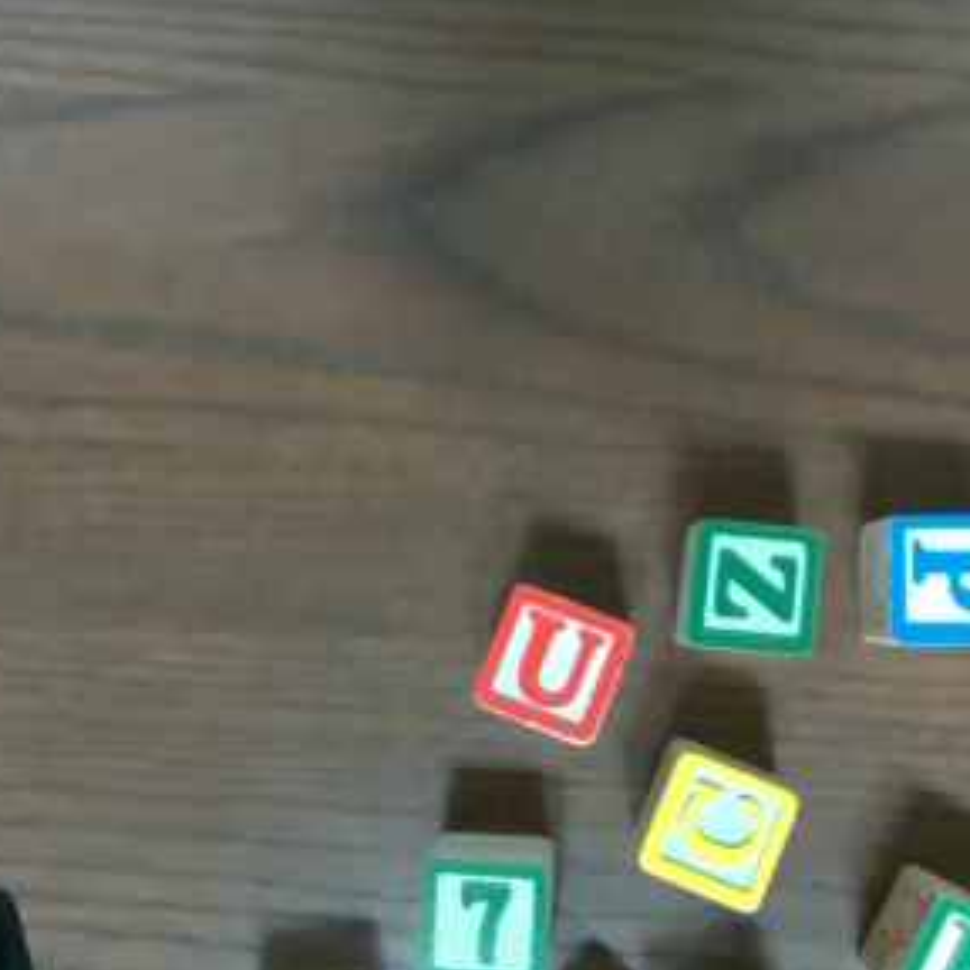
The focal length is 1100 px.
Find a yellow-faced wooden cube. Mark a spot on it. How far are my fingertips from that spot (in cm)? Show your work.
Where the fingertips would meet: at (538, 954), depth ≈ 9.5 cm
Yellow-faced wooden cube: at (719, 816), depth ≈ 25.4 cm
Forward = object depth - fingertip depth = 25.4 - 9.5 = 15.9 cm
Right of the fingertips ≈ 4.0 cm
Down from the fingertips ≈ 2.4 cm
Total distance = √(forward² + right² + down²) = √(15.9² + 4.0² + 2.4²) = 16.6 cm
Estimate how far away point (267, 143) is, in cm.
29.5
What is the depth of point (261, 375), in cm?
29.2
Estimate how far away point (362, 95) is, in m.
0.29
